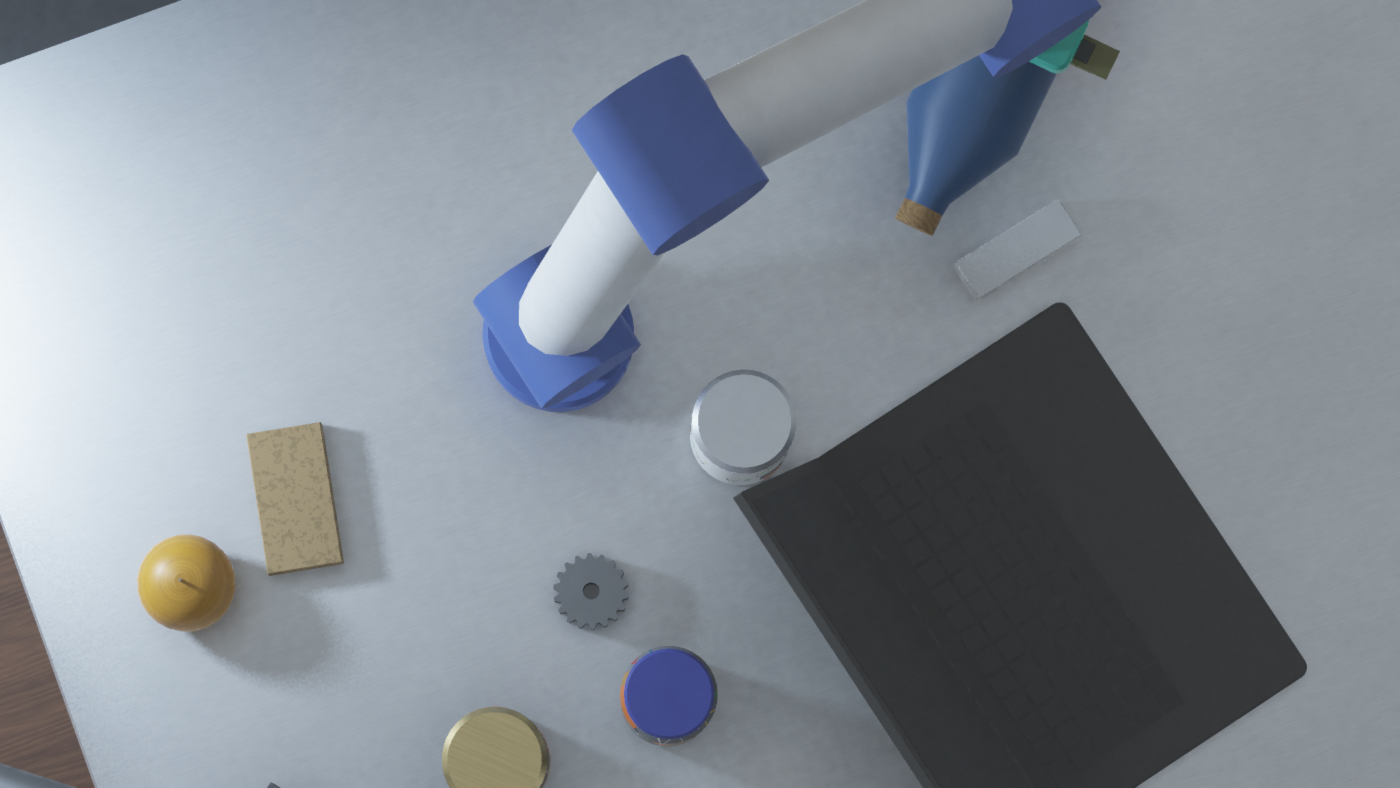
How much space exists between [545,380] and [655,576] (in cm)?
19.4

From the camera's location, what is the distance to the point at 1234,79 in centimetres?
304.1

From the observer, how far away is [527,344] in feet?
9.47

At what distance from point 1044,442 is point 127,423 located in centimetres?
67.0

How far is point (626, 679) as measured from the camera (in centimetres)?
284.1

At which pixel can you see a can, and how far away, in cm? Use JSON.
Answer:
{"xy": [742, 427], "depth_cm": 289.8}

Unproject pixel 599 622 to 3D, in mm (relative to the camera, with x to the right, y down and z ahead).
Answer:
(-73, 165, 2969)

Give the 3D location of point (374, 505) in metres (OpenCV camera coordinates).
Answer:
(-0.238, 0.081, 2.998)

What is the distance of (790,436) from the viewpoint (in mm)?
2899

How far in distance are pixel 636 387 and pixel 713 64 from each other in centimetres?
24.7

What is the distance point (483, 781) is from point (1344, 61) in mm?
833

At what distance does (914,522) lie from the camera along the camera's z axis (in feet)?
9.81

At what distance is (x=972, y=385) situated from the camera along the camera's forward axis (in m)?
3.00

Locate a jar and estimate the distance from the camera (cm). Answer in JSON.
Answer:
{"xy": [668, 695], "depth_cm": 283.9}

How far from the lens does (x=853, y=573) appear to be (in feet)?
9.53

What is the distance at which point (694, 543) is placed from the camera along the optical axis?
2999 millimetres
